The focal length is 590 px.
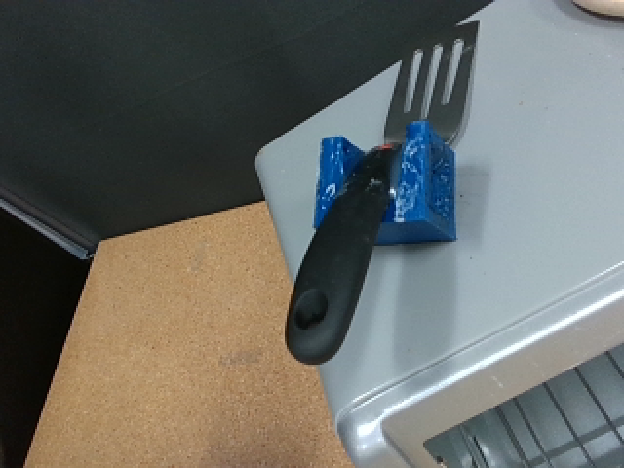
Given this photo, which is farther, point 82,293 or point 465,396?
point 82,293

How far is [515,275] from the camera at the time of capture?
239mm

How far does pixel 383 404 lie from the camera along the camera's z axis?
0.782ft

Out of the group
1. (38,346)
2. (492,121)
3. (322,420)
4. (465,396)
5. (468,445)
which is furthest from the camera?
(38,346)

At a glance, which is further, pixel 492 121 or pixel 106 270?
pixel 106 270

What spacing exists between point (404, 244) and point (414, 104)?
0.276ft

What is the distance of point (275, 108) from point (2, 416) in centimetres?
45.1

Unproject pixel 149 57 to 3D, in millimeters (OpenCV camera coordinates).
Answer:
(-159, -161, 551)

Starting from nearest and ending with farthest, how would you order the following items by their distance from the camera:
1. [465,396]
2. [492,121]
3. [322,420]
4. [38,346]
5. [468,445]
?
[465,396], [492,121], [468,445], [322,420], [38,346]

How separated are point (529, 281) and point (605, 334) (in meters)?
0.033

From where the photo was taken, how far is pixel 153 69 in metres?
0.562

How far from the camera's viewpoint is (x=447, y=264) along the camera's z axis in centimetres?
25.6

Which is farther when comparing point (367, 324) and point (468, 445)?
point (468, 445)

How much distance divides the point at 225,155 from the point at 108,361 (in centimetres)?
27.4

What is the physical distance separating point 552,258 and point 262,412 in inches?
15.23

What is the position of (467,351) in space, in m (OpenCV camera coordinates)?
(0.056, 0.046, 0.233)

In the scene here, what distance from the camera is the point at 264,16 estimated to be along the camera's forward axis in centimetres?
50.8

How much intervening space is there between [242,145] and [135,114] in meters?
0.112

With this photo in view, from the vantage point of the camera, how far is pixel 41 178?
2.332 feet

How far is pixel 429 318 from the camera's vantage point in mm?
247

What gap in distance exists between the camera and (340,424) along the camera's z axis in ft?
0.807

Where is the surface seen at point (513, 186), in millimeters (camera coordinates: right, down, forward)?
(84, -20, 261)

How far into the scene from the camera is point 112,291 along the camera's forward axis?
2.479ft
